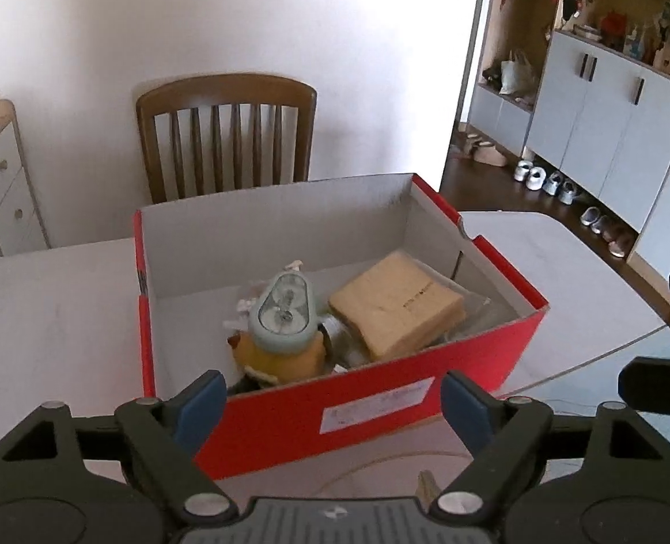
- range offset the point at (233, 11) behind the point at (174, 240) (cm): 51
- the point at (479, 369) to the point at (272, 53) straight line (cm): 96
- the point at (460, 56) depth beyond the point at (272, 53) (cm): 16
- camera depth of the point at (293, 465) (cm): 29
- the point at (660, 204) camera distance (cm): 161
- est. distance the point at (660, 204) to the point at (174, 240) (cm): 213
